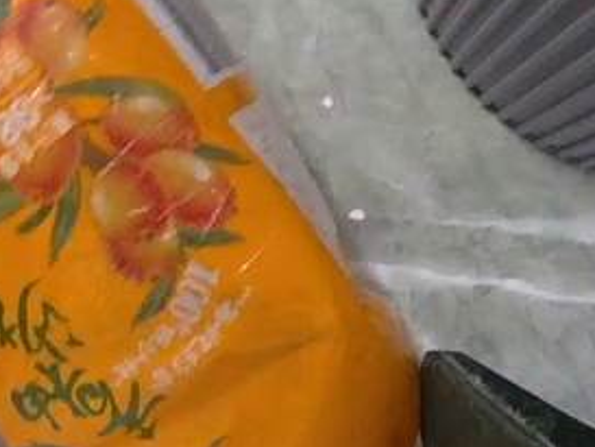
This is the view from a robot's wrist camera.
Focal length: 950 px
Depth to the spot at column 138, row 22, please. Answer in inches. 5.0 in
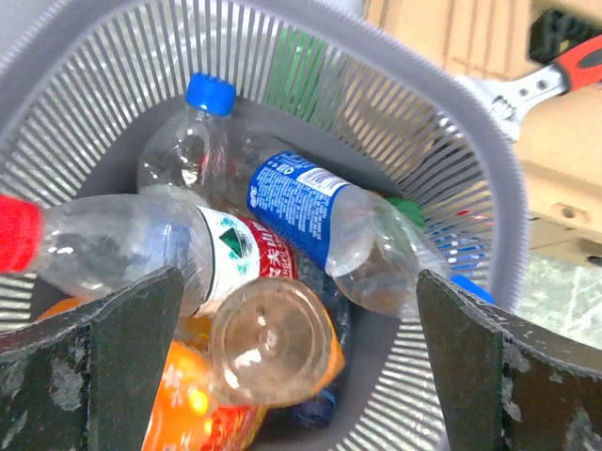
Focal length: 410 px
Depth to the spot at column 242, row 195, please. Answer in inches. 11.7 in
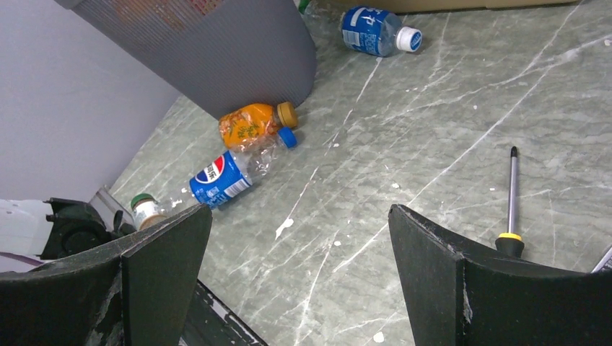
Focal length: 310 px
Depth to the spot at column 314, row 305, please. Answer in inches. 13.4 in
